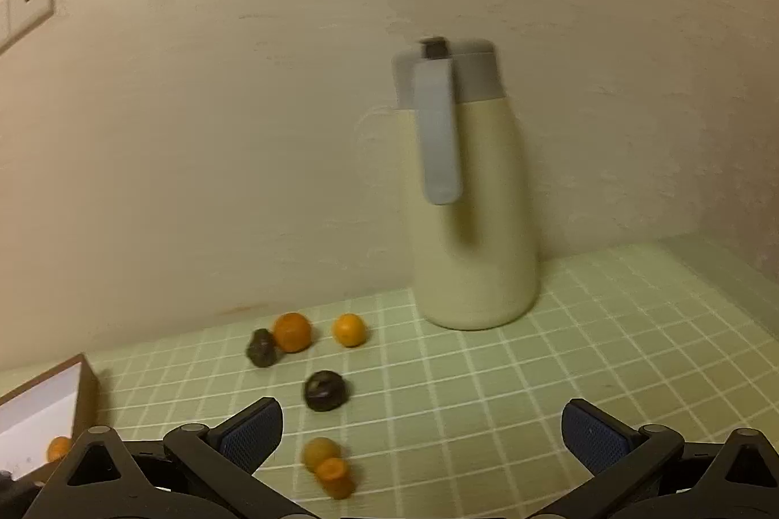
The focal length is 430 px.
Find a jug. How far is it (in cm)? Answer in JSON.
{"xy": [473, 225], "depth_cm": 36.6}
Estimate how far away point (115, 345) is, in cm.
53.2
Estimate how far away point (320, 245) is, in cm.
51.2
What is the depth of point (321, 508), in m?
0.27
